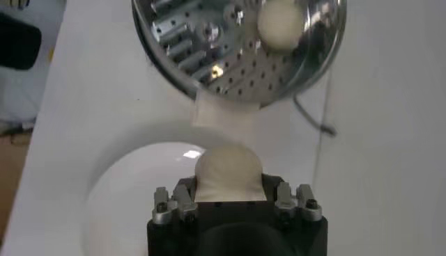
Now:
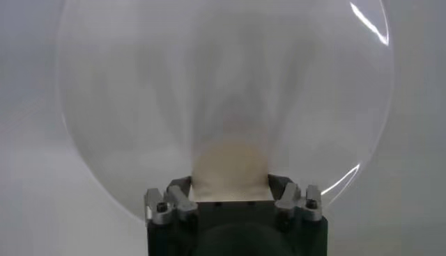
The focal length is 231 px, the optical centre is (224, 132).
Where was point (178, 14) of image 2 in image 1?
[149, 185]
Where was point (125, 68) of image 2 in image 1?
[116, 208]
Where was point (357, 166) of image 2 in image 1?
out of view
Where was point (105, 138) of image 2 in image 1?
[96, 243]
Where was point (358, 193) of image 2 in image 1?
out of view
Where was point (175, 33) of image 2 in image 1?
[146, 193]
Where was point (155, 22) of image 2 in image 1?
[137, 188]
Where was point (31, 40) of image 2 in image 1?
[72, 188]
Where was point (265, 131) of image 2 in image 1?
hidden
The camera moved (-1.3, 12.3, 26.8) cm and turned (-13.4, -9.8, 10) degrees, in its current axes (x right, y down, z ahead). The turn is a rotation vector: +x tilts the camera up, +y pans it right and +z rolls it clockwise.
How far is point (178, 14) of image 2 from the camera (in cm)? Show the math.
Match in image 1: (149, 185)
Lens distortion: small
Corrected for the turn = (149, 185) rotated by (13.4, 9.8, -10) degrees = (197, 137)
Parallax in y = 137 - 14 = 123 px
Pixels from centre = 137 - 132 = 5 px
Depth = (focal length * move down - pixels from centre * move ahead) / parallax = (231 * 12.3 - 5 * 26.8) / 123 = (2841.3 - 134) / 123 = 2707.3 / 123 = 22.0 cm
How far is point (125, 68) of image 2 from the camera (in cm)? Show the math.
Match in image 1: (116, 208)
Lens distortion: small
Corrected for the turn = (116, 208) rotated by (13.4, 9.8, -10) degrees = (174, 161)
Parallax in y = 161 - 68 = 93 px
Pixels from centre = 161 - 132 = 29 px
Depth = (focal length * move down - pixels from centre * move ahead) / parallax = (231 * 12.3 - 29 * 26.8) / 93 = (2841.3 - 777.2) / 93 = 2064.1 / 93 = 22.2 cm
